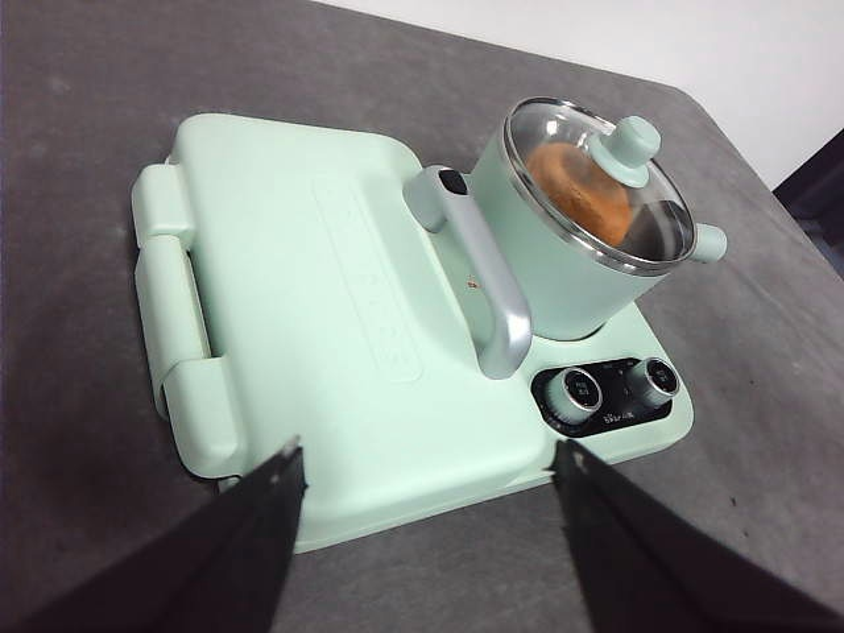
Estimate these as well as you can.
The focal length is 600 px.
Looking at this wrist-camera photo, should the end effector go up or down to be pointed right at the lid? up
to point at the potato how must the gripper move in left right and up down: right 9.9 centimeters, then up 0.7 centimeters
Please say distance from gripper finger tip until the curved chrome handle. 21.8 centimeters
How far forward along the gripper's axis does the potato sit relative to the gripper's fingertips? 31.2 centimeters
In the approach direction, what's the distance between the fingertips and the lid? 31.0 centimeters
